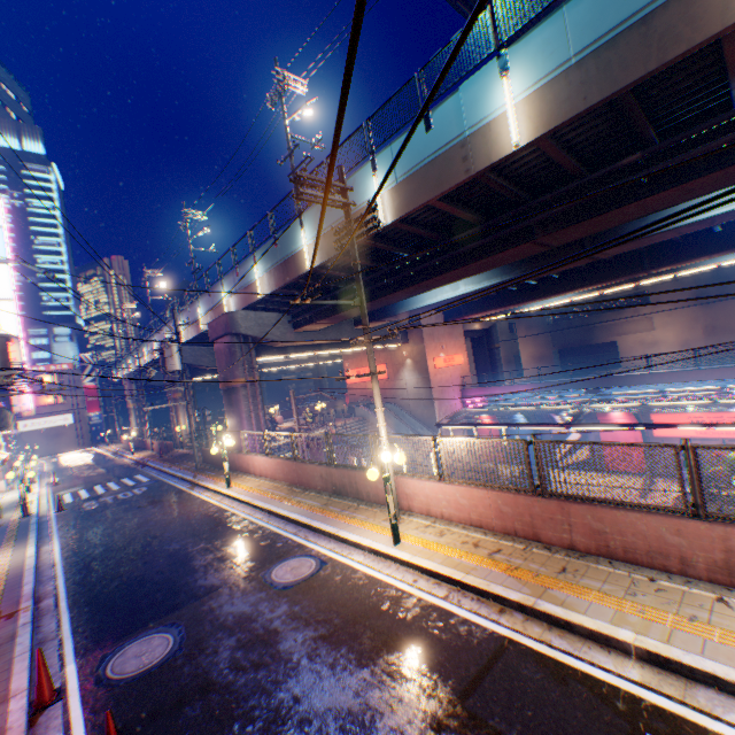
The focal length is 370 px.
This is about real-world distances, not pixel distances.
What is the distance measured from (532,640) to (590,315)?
1946 inches

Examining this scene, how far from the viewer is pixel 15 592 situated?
31.5 feet

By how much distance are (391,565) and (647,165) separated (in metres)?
12.7

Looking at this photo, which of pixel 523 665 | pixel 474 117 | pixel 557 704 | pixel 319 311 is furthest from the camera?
pixel 319 311

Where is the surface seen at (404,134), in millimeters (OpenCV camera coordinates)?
(1234, -7688, 12148)

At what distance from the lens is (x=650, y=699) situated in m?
4.40

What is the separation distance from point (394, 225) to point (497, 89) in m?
4.93

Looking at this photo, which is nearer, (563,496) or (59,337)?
(563,496)

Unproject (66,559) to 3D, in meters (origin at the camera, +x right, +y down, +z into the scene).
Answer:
(-9.70, 6.19, 11.83)

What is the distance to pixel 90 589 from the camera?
31.2ft

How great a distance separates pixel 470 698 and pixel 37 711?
660cm

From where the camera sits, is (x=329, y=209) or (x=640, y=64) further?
(x=329, y=209)

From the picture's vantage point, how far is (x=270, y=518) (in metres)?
12.6

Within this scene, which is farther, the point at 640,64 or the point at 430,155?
the point at 430,155

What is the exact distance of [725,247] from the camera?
69.2 feet

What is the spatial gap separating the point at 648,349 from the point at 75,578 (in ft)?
169

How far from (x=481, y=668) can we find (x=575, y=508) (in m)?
3.53

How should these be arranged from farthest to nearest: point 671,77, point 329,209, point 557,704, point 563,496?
point 329,209, point 671,77, point 563,496, point 557,704

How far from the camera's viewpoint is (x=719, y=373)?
881 inches

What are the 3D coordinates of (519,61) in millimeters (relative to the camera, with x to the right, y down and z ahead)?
(3837, -7717, 9266)

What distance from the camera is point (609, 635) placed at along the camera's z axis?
5195mm

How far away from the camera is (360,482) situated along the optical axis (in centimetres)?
1220

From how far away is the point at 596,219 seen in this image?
38.3 feet
